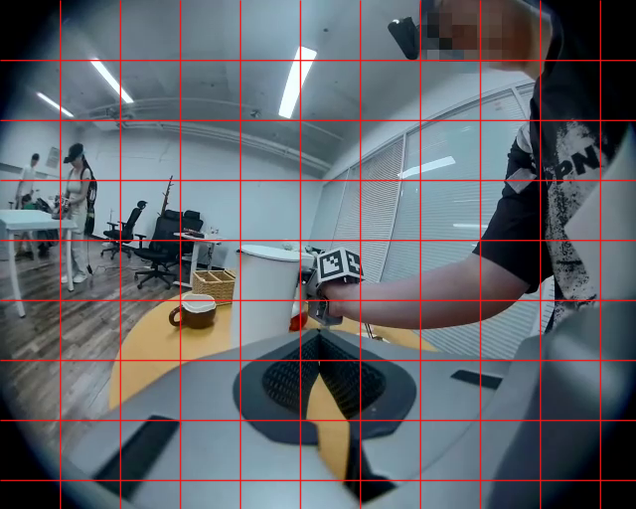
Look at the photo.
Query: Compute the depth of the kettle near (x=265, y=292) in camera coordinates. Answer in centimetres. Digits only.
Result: 27
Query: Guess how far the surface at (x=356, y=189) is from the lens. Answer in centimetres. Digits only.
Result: 195
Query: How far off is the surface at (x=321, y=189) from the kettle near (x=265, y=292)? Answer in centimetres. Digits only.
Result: 344
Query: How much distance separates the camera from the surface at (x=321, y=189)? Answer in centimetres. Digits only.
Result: 331
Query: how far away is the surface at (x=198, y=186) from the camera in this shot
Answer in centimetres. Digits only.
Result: 255
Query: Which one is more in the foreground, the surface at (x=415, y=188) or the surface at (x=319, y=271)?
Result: surface at (x=319, y=271)
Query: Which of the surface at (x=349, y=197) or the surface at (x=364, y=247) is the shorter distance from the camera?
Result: surface at (x=364, y=247)
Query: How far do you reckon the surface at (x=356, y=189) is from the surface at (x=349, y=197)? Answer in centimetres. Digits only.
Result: 17
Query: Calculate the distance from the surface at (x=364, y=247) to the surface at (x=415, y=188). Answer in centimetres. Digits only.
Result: 77
